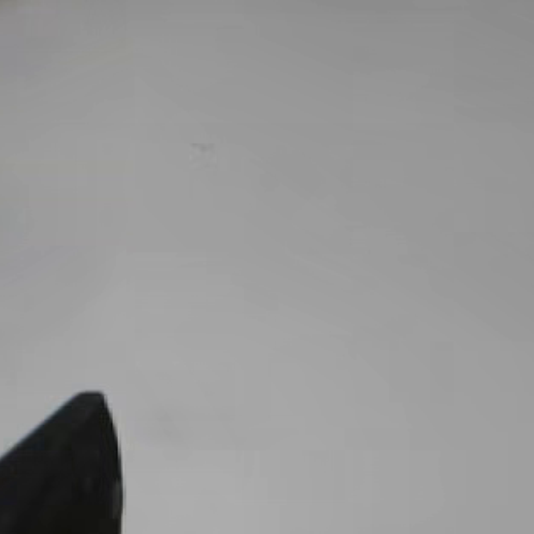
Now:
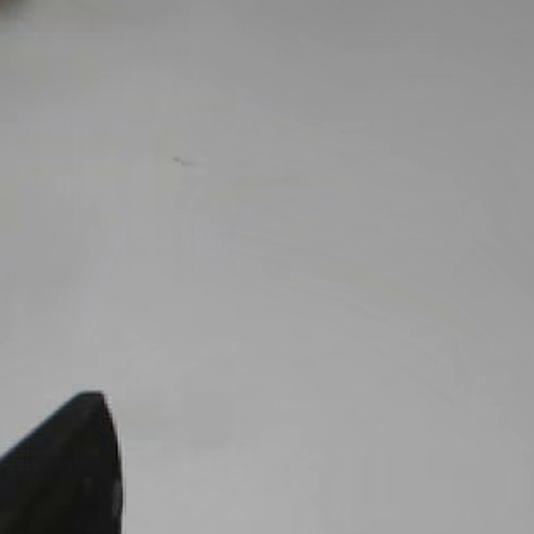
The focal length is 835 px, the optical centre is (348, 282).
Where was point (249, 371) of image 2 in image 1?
[269, 369]
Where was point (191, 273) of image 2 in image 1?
[208, 264]
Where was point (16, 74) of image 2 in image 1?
[23, 49]
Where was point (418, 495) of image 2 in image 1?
[444, 501]
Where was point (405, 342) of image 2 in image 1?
[429, 337]
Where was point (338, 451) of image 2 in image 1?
[361, 454]
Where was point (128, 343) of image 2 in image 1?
[145, 340]
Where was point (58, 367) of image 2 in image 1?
[75, 365]
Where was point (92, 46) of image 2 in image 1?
[101, 18]
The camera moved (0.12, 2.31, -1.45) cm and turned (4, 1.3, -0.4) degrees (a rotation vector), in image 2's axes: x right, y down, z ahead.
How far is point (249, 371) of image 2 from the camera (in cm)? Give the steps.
Same point in image 1: (269, 369)
Lens distortion: small
Without the rotation = (269, 369) rotated by (-4, -1.3, 0.4) degrees = (248, 428)
Disparity in y = 428 - 371 = 57 px
Pixels from centre = 428 - 282 = 146 px
Depth = (focal length * move down - pixels from centre * move ahead) / disparity = (835 * 2.31 - 146 * (-1.45)) / 57 = (1928.85 - (-211.7)) / 57 = 2140.55 / 57 = 37.6 cm
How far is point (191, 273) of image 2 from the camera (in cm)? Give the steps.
Same point in image 1: (208, 264)
Lens distortion: small
Without the rotation = (208, 264) rotated by (-4, -1.3, 0.4) degrees = (188, 321)
Disparity in y = 321 - 273 = 48 px
Pixels from centre = 321 - 282 = 39 px
Depth = (focal length * move down - pixels from centre * move ahead) / disparity = (835 * 2.31 - 39 * (-1.45)) / 48 = (1928.85 - (-56.55)) / 48 = 1985.4 / 48 = 41.4 cm
